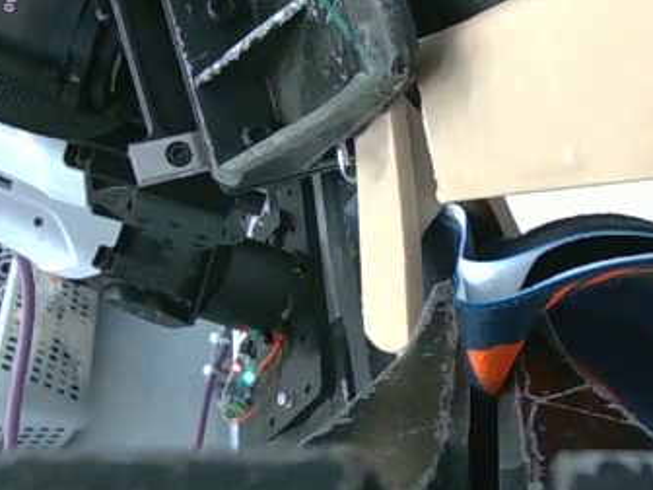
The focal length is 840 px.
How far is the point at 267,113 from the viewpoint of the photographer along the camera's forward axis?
0.625 feet

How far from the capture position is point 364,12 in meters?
0.140

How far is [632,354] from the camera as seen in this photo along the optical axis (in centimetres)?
12.9

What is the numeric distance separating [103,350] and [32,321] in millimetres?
85

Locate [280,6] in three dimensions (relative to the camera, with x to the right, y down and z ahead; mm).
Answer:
(-9, -49, 175)

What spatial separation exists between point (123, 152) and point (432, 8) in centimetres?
20.1

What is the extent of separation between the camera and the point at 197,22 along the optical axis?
0.192 metres

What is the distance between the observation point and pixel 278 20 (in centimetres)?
17.3

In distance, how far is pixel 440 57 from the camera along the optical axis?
0.143 m

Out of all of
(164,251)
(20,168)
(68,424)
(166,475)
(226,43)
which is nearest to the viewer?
(166,475)

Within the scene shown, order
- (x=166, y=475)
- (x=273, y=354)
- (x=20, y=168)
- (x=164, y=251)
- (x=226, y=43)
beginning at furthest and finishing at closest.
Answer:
1. (x=273, y=354)
2. (x=164, y=251)
3. (x=20, y=168)
4. (x=226, y=43)
5. (x=166, y=475)

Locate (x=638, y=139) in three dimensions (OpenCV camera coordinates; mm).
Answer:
(44, -15, 114)

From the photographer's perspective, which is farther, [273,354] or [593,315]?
[273,354]

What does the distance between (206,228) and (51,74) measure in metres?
0.098

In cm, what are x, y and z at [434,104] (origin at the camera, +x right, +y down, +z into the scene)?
(1.9, -2.5, 14.8)

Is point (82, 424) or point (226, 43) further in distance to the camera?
point (82, 424)

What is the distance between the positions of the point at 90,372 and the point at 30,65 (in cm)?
66.1

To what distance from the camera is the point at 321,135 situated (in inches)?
6.49

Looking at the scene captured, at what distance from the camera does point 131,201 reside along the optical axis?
35.5cm

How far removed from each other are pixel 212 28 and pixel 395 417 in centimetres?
12.7

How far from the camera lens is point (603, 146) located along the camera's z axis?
11.9 cm

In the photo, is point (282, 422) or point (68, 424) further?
point (68, 424)
